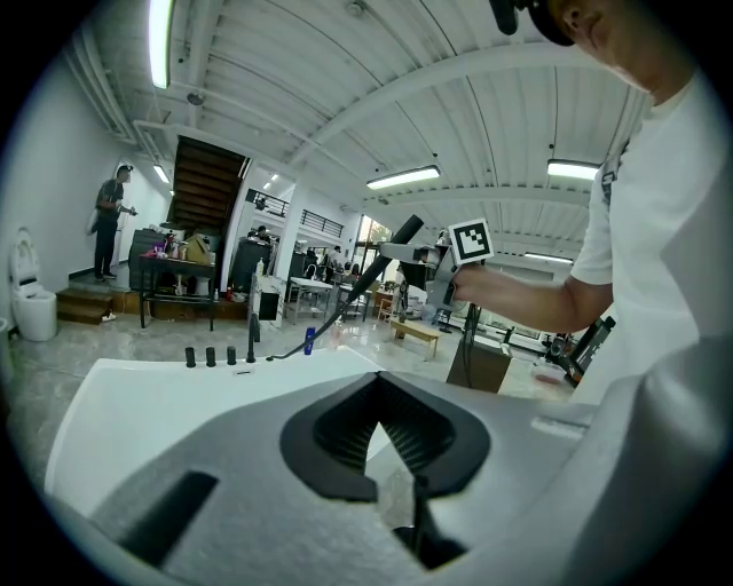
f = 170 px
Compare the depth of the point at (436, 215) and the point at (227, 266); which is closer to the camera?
point at (227, 266)
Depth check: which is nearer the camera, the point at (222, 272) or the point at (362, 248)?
point at (222, 272)
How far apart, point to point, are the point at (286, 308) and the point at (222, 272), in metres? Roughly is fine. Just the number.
1.4
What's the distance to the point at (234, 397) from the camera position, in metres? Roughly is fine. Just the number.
0.6
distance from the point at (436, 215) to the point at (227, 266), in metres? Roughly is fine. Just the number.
4.4
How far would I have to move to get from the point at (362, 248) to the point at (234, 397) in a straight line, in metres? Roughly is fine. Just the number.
5.4
